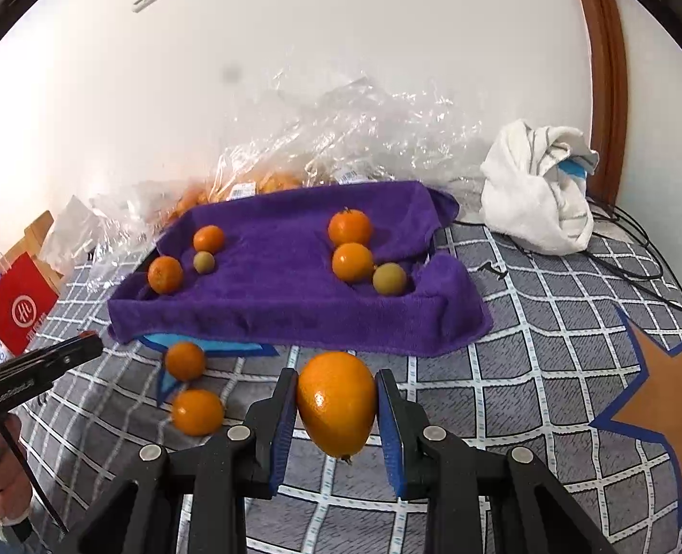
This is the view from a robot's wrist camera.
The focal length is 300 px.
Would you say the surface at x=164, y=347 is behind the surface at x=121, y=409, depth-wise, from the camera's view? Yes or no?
Yes.

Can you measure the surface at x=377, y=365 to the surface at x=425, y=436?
4.8 inches.

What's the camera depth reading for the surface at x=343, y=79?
15.9 inches.

